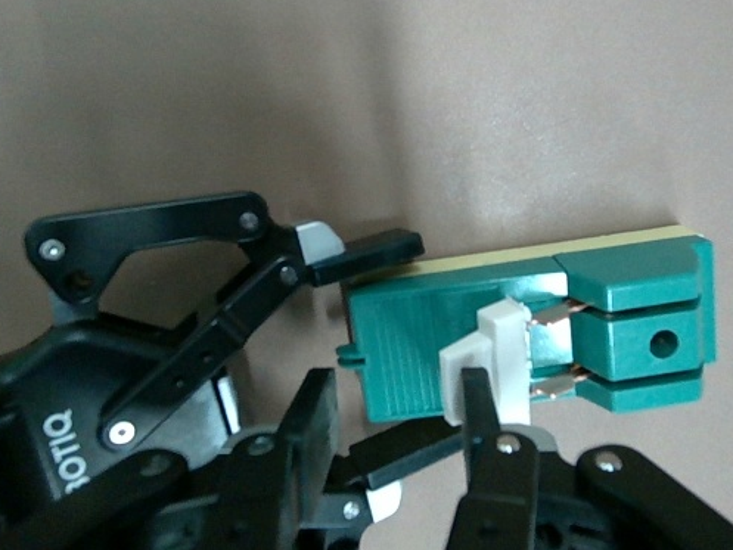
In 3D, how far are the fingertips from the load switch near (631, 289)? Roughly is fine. 77 mm
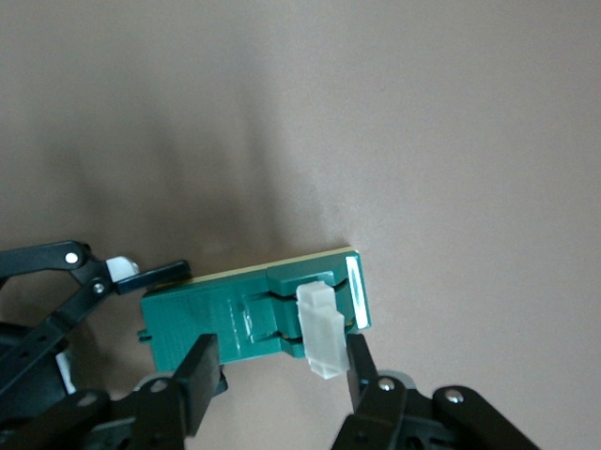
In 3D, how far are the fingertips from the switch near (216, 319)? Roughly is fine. 47 mm
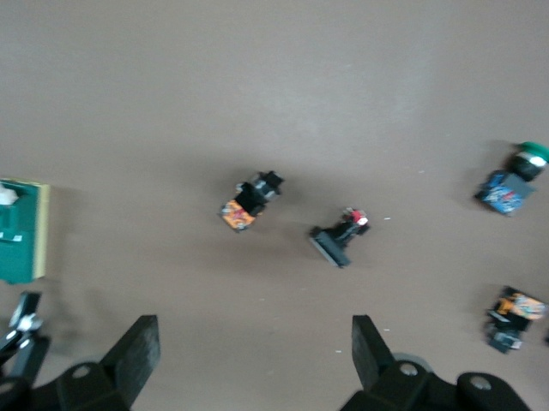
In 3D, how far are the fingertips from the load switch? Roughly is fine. 351 mm
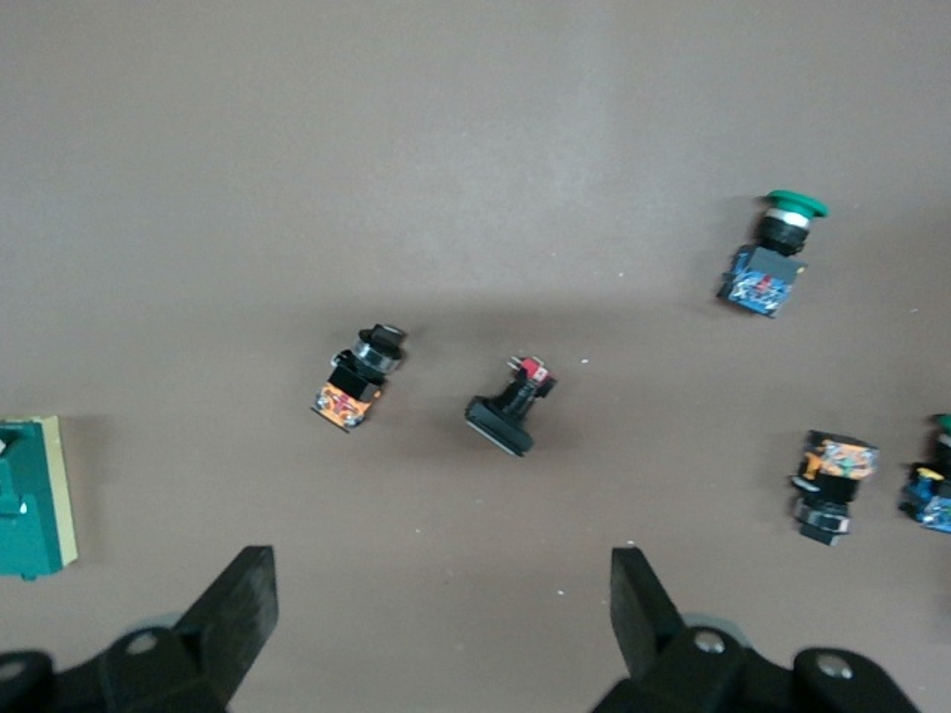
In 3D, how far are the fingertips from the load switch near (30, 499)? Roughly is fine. 417 mm
